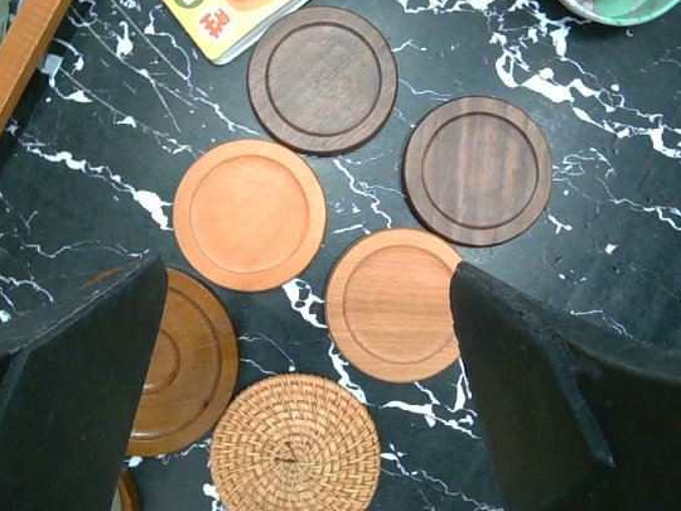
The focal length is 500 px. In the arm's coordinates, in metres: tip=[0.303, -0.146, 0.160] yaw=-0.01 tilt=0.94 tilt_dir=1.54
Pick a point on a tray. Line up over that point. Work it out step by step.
Tray: at (641, 3)
Spot straight below the gripper: (302, 260)
Gap right in the image: about 0.204 m
Gap up in the image: about 0.157 m
Image right, in the arm's axes = (cos(yaw), sin(yaw)) = (cos(-0.01), sin(-0.01)) = (1.000, -0.010)
Image up, in the arm's axes = (-sin(yaw), cos(yaw)) = (0.010, 1.000)
Move = gap right * image right + gap up * image up = 0.204 * (1.000, -0.010) + 0.157 * (0.010, 1.000) = (0.206, 0.155) m
Goal = tip + move = (0.303, -0.146) + (0.206, 0.155) = (0.509, 0.009) m
Distance to move = sqrt(0.206^2 + 0.155^2) = 0.258 m
Already lined up (within 0.02 m)? 0.258 >= 0.02, so no
